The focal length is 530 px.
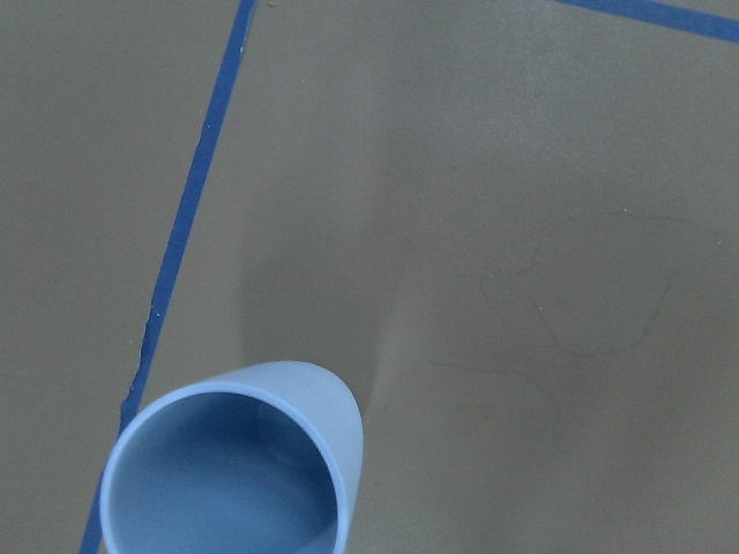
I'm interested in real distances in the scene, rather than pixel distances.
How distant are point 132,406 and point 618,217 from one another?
0.262 m

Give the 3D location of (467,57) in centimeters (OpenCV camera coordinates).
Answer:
(4.7, -10.5, 25.6)

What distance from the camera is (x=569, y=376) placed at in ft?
0.826

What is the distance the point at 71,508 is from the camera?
0.286m

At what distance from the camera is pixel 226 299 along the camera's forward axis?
27.3 centimetres

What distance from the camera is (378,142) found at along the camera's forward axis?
0.262m

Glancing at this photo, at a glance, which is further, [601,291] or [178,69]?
[178,69]

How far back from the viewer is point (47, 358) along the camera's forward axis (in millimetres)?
286

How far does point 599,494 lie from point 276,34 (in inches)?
10.80

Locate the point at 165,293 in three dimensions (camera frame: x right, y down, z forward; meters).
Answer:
(-0.106, 0.010, 0.277)

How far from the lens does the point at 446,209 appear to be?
0.258m

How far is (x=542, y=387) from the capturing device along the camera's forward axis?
0.832 feet

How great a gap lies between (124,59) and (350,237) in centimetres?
15.3

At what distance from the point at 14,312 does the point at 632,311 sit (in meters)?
0.318

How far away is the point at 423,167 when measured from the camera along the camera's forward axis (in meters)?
0.260

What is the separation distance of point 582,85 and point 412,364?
0.507 ft

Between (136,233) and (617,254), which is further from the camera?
(136,233)

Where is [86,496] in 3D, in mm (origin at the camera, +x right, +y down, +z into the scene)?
(-152, 119, 285)

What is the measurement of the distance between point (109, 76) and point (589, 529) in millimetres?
331

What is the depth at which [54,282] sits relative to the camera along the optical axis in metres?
0.285
